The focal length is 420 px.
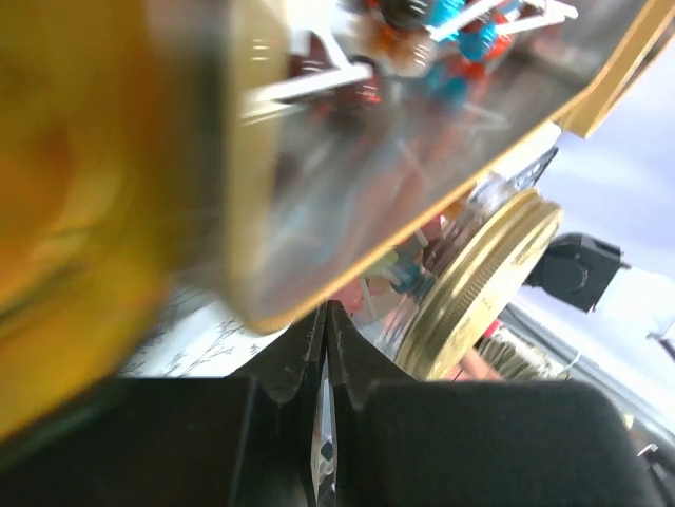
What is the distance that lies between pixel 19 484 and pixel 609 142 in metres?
0.76

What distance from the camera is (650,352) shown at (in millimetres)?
705

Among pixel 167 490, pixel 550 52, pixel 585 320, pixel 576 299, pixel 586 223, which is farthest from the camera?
pixel 585 320

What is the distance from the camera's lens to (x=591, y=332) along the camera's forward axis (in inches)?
30.48

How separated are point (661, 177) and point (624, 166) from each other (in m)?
0.05

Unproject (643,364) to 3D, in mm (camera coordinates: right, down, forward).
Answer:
(555, 189, 720)

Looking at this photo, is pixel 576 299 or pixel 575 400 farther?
pixel 576 299

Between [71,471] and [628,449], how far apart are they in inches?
1.62

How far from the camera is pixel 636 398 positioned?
2.459 ft

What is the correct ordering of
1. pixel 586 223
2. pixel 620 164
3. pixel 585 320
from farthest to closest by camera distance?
pixel 585 320, pixel 586 223, pixel 620 164

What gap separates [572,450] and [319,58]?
0.10 m

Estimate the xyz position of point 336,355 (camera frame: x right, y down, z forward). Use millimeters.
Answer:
(2, 22, 92)

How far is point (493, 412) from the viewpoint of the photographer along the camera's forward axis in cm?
3.2

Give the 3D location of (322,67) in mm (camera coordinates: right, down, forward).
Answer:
(-2, -47, 102)

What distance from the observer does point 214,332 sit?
0.511ft

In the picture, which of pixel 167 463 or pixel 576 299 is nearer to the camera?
pixel 167 463

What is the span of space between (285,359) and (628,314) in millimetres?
445

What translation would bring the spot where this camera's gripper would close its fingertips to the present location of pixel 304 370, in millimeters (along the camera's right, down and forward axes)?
(-4, 5, -66)

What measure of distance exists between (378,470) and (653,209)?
0.76 meters

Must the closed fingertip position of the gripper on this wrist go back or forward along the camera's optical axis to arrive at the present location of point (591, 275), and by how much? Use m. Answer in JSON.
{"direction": "forward", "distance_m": 0.266}

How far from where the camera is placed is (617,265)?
1.330 feet

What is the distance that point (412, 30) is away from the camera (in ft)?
0.36

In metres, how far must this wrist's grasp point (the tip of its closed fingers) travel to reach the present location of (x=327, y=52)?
0.08

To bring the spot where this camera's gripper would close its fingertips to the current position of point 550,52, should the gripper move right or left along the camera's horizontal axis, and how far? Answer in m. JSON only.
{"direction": "right", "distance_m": 0.095}

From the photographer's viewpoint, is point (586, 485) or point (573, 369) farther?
point (573, 369)

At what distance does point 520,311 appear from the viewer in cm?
86.3

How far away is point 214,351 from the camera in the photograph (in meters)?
0.17
